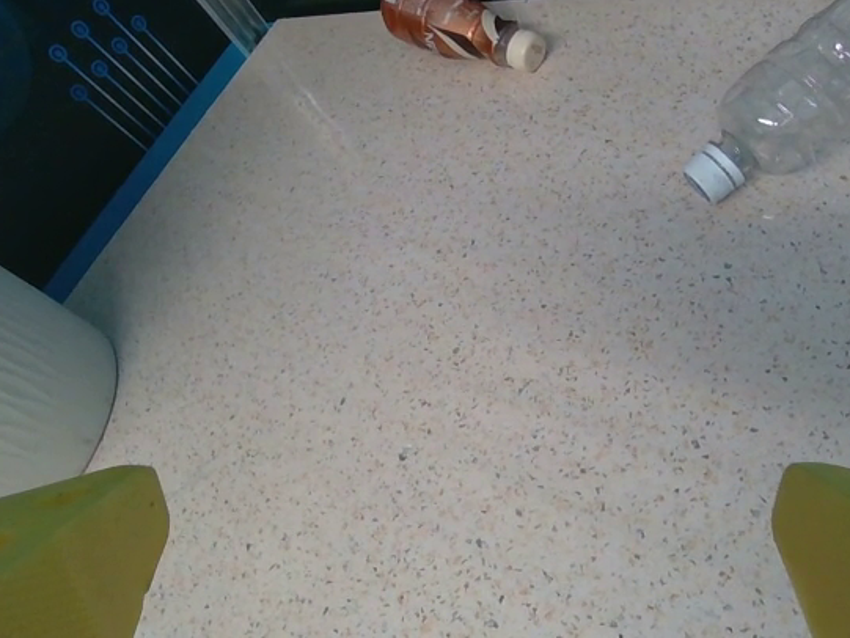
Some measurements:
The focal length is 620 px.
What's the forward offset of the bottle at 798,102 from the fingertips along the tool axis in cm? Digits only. 26.9
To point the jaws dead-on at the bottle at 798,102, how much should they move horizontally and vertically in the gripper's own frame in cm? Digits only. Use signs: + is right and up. (+18.2, +0.6)
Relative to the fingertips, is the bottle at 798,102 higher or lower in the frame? higher
